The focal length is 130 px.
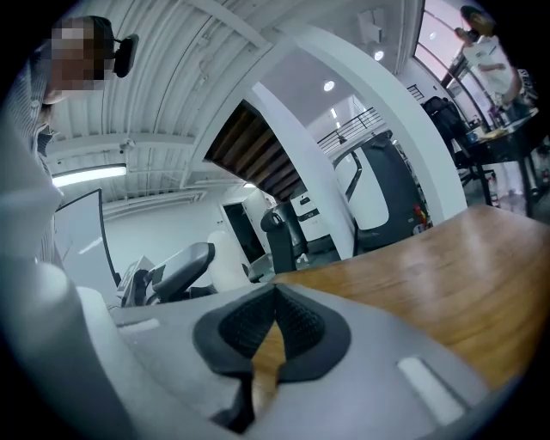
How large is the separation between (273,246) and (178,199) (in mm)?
2892

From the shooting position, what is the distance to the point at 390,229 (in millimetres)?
1000

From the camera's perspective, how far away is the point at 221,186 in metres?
3.151

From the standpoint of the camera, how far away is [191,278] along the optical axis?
0.349 feet

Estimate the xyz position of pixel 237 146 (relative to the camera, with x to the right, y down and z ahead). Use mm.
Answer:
(-689, -1301, 2120)

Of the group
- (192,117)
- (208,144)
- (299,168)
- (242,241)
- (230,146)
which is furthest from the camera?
(242,241)

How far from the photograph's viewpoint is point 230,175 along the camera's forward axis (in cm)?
321.3

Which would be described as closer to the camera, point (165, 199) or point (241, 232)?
point (165, 199)

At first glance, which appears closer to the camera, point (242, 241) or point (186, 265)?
point (186, 265)

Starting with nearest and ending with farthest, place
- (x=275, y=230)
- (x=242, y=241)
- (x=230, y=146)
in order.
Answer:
(x=275, y=230)
(x=230, y=146)
(x=242, y=241)

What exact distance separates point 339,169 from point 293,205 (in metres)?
0.946

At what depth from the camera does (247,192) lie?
4.437 meters

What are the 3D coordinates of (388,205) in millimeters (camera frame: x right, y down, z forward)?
(1045, -119, 988)

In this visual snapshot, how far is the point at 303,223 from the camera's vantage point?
2.015m

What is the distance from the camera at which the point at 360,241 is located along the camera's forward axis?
1.267m

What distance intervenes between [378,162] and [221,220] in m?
3.567

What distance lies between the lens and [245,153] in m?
2.338

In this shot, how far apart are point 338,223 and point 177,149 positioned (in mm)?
2679

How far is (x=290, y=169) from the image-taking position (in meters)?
2.584

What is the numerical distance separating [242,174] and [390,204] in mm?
2662

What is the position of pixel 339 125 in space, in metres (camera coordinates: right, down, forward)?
(2.967, -4.301, 4.916)

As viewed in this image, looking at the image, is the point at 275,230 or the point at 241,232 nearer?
the point at 275,230

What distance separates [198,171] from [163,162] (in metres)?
0.693
